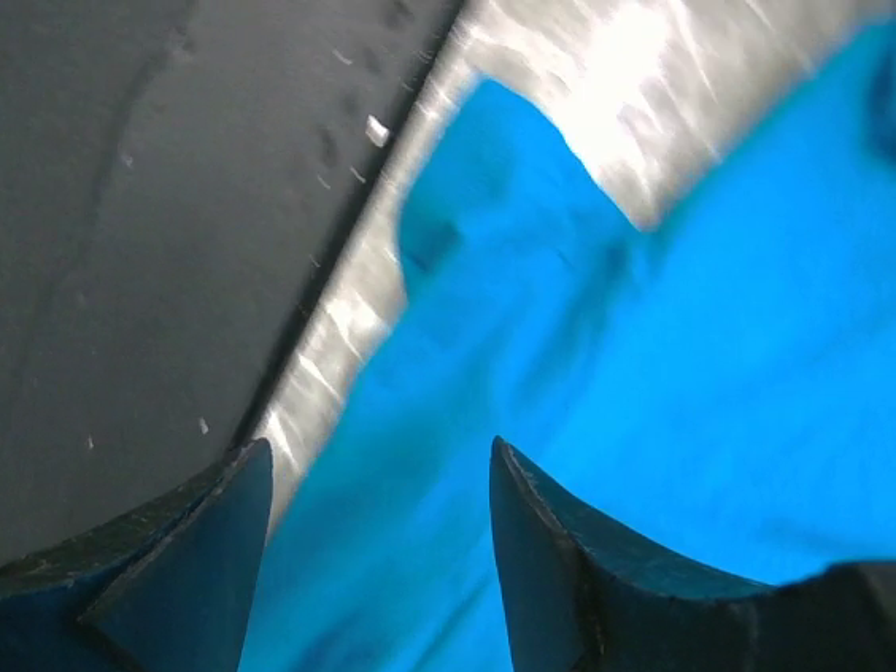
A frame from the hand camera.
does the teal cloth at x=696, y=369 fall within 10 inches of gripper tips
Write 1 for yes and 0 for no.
1
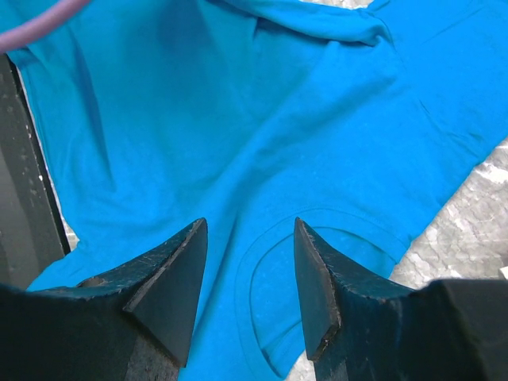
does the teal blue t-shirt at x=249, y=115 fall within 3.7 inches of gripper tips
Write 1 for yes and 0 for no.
0
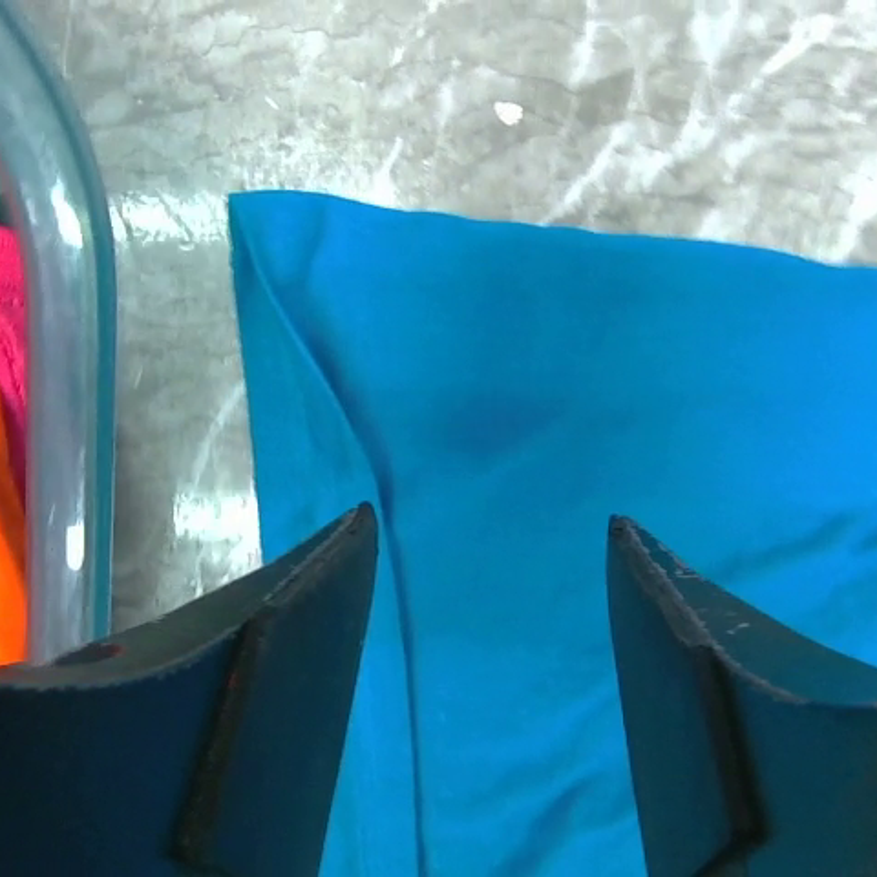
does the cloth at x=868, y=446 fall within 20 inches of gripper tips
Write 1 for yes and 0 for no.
1
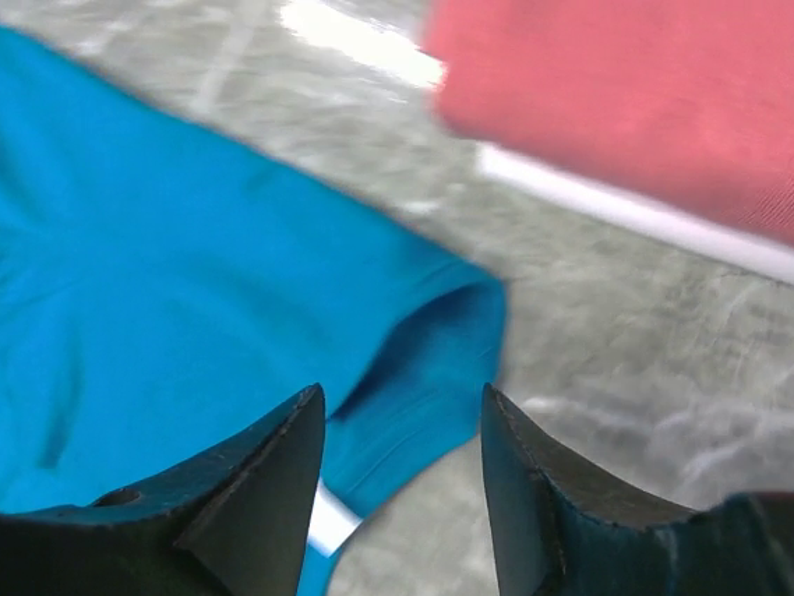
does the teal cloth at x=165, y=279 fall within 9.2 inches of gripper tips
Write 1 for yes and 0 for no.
1
